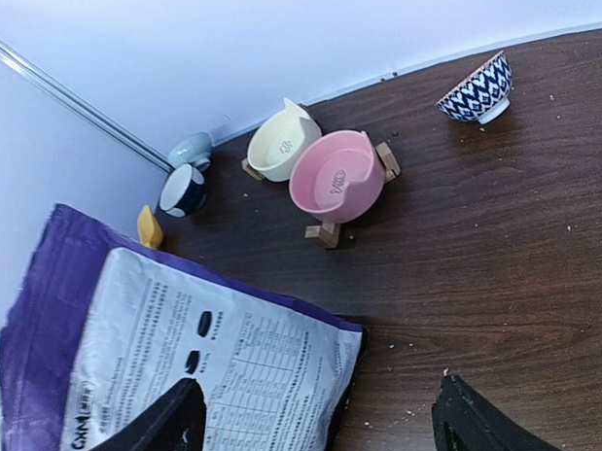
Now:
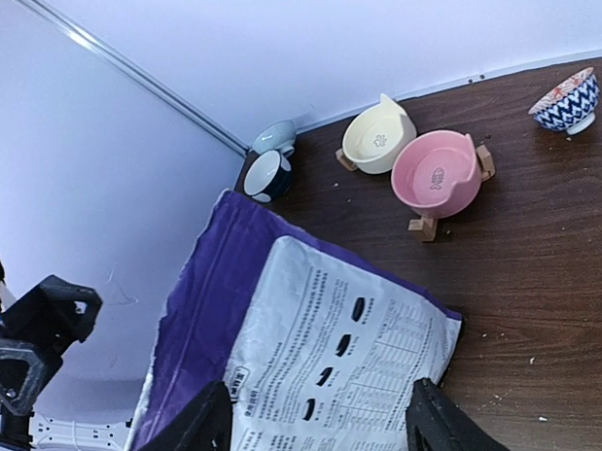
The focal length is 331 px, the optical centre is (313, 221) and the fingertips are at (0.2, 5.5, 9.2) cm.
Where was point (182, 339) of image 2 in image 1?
[22, 350]
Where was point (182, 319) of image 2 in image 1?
[21, 331]
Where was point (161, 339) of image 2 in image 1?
[3, 349]
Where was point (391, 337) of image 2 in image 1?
[253, 354]
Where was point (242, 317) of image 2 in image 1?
[80, 330]
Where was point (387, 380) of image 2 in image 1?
[259, 400]
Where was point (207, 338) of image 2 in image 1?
[47, 351]
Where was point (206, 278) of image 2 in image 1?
[42, 292]
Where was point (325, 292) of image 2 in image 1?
[164, 305]
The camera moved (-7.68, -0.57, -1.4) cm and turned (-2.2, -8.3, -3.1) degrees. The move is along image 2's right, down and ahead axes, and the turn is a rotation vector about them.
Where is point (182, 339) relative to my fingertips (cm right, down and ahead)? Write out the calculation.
In image 1: (22, 350)
Lens distortion: too large to triangulate
Estimated depth ≈ 16.8 cm
Right of the camera ≈ -7.4 cm
Down from the camera ≈ 6.6 cm
Offset = (right, down, depth) − fingertips = (-7.4, 6.6, 16.8) − (0.2, 5.5, 9.2) = (-7.6, 1.1, 7.6) cm
Between the fingers? no
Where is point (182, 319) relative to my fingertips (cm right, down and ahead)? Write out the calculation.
In image 1: (21, 331)
Lens distortion: too large to triangulate
Estimated depth ≈ 17.0 cm
Right of the camera ≈ -7.4 cm
Down from the camera ≈ 5.5 cm
Offset = (right, down, depth) − fingertips = (-7.4, 5.5, 17.0) − (0.2, 5.5, 9.2) = (-7.6, 0.0, 7.8) cm
Between the fingers? no
